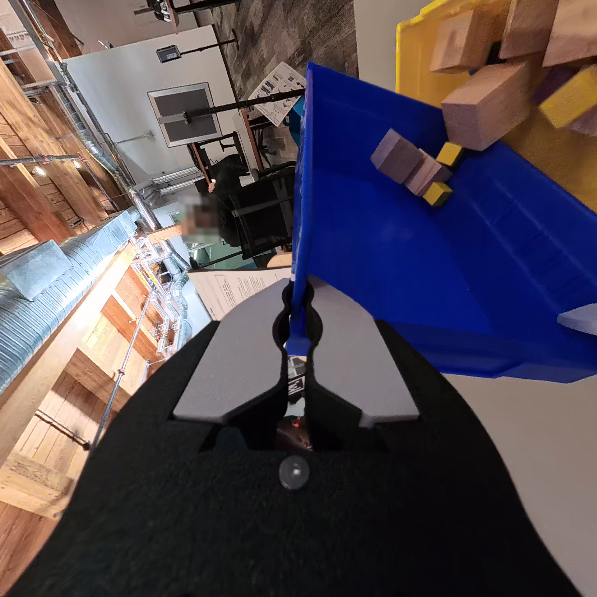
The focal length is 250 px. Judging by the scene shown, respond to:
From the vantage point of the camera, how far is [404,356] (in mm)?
80

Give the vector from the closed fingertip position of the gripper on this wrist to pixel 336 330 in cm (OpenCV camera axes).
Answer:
(1.5, 2.1, -5.3)

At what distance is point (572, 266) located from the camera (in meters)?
0.177

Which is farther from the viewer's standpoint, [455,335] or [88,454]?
[88,454]

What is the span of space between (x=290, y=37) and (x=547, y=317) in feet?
9.959

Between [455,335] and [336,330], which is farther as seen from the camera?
[455,335]

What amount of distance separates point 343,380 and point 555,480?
0.597m

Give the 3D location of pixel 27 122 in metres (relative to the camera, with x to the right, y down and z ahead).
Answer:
(-3.801, -2.459, 3.509)

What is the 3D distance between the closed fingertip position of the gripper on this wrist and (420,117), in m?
0.289

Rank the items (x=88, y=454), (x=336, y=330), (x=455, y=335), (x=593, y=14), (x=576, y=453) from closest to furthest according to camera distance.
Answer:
(x=336, y=330), (x=455, y=335), (x=593, y=14), (x=576, y=453), (x=88, y=454)

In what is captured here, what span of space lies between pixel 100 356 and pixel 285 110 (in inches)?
151.20

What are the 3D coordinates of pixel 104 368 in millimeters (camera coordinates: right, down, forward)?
(-2371, 856, 3058)

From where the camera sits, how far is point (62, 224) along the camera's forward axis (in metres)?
3.202

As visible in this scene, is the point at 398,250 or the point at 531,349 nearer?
the point at 531,349

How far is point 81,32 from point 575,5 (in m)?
8.170

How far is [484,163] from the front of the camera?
0.263m

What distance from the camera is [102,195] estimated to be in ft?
16.267

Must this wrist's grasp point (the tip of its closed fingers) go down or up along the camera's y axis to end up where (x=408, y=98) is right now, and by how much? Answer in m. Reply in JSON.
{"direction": "up", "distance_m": 0.214}

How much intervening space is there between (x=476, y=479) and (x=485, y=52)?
1.249 feet

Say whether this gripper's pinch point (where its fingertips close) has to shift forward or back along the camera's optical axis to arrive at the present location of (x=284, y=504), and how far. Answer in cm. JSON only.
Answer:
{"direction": "back", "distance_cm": 9.9}

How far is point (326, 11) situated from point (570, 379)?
7.703ft

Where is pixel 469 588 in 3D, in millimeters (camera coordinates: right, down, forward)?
(25, 42, 37)

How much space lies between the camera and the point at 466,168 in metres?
0.282

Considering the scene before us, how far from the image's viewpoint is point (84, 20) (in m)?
4.833

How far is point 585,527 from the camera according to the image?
0.388m

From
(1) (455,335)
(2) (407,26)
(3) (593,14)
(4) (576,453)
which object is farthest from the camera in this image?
(4) (576,453)

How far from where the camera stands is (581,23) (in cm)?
17.9
